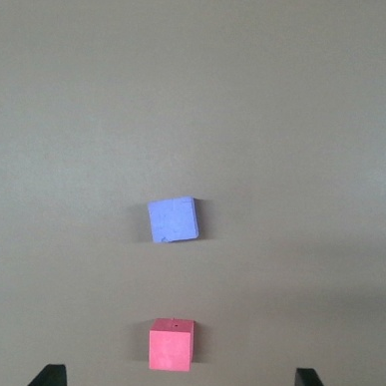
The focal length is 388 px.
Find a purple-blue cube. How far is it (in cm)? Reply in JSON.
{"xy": [173, 220], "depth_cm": 54.2}
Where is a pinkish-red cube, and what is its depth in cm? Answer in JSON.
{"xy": [171, 345], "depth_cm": 56.1}
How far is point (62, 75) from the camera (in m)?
0.588
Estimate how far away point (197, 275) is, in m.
0.608
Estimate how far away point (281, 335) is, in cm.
61.1
